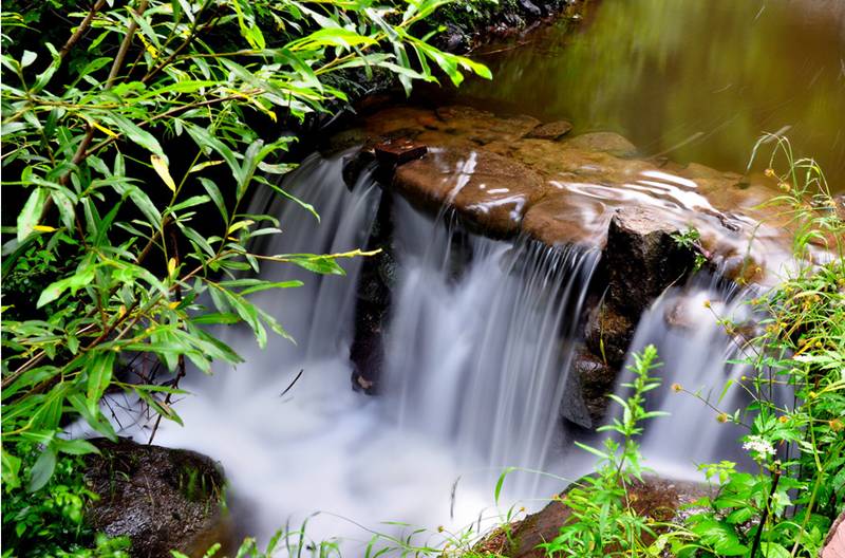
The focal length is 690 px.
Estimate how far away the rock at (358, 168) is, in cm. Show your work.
Edges: (372, 149), (345, 185)
True span ≈ 35.6 cm
Apparent span = √((372 − 345)² + (185 − 149)²) = 45 px
Depth = focal length × true span ÷ apparent span = 690 × 35.6 ÷ 45 = 545.9 cm
